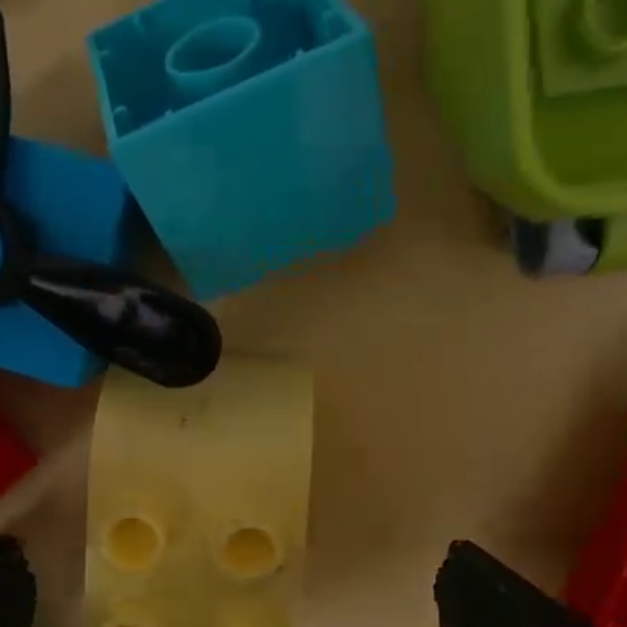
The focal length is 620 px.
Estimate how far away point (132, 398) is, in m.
0.091
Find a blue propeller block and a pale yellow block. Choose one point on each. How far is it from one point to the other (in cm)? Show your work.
Blue propeller block: at (69, 195), depth ≈ 8.3 cm
Pale yellow block: at (200, 470), depth ≈ 8.6 cm
Gap in the image plane ≈ 4.2 cm
Depth gap = 8.6 - 8.3 = 0.3 cm
Total distance = sqrt(gap in the image plane^2 + depth gap^2) = sqrt(4.2^2 + 0.3^2) = 4.2 cm
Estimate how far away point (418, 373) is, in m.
0.104
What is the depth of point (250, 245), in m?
0.085
